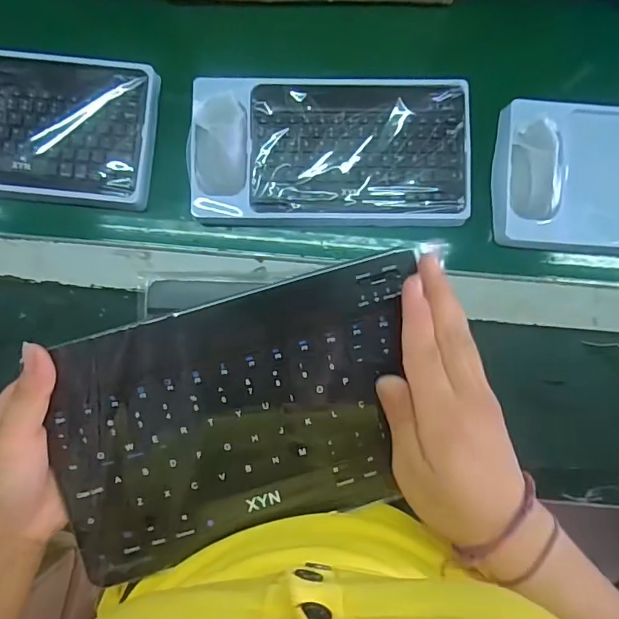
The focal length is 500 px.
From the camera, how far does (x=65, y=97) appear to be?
0.590 meters

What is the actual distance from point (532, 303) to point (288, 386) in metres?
0.408

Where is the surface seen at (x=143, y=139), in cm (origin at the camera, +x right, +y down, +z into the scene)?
(-19.6, -20.1, 59.2)

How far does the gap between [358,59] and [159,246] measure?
37.4 centimetres

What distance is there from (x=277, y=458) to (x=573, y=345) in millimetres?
450

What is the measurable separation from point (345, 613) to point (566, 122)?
60.1 centimetres

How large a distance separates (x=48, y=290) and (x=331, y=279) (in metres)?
0.435

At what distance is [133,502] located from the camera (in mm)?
299

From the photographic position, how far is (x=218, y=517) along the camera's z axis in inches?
11.90

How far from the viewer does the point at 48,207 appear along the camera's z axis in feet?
1.991

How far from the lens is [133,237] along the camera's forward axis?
60.4 centimetres

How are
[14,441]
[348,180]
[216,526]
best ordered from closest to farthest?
[14,441], [216,526], [348,180]

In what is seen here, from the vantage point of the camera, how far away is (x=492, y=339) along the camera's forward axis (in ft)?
1.949

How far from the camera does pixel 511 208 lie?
0.581m

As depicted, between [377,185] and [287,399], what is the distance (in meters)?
0.354

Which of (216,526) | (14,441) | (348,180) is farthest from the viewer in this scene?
(348,180)

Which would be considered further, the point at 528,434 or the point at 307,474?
the point at 528,434

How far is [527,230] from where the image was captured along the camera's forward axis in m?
0.580

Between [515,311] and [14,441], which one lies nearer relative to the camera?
[14,441]

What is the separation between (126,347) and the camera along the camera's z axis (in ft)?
0.972

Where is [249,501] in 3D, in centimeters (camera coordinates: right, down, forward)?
(-3.6, 11.7, 30.3)

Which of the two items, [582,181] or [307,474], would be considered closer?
[307,474]

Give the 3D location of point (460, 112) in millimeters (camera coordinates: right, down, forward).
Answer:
(176, -230, 583)
